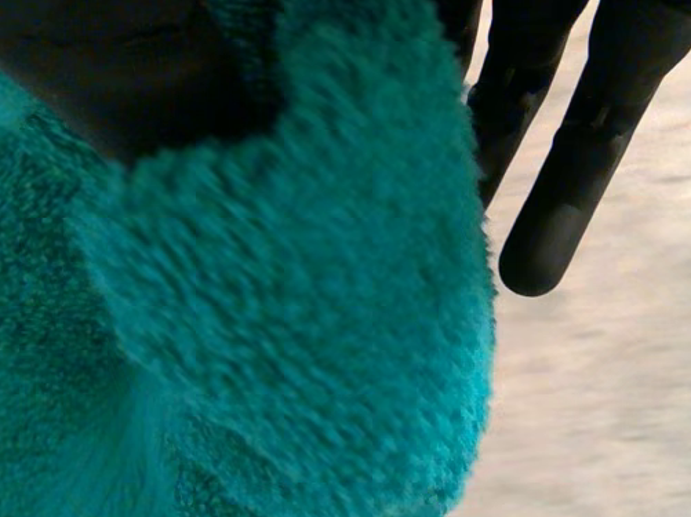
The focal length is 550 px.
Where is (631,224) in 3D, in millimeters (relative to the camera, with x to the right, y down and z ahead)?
(274, -33, 510)

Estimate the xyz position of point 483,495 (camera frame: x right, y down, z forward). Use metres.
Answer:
(0.119, 0.204, 0.454)

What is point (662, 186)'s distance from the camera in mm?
516

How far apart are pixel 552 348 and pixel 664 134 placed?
251mm

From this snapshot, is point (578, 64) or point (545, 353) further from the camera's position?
point (578, 64)

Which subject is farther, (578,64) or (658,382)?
(578,64)

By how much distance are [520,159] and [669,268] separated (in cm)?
18.1

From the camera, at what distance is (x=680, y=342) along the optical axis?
458 millimetres

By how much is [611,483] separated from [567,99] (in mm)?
385

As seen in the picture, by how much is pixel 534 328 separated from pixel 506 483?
0.140 metres

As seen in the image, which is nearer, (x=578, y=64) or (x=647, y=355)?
(x=647, y=355)

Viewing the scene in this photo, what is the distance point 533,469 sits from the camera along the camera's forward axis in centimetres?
45.1

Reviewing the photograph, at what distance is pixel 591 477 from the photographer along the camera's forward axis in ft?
1.432

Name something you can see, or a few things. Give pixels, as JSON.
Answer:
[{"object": "towel", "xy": [248, 367]}]

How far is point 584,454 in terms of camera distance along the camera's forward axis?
445 mm

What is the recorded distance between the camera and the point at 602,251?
50.7 centimetres

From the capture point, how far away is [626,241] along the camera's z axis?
1.655 feet

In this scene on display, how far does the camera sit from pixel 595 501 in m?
0.429
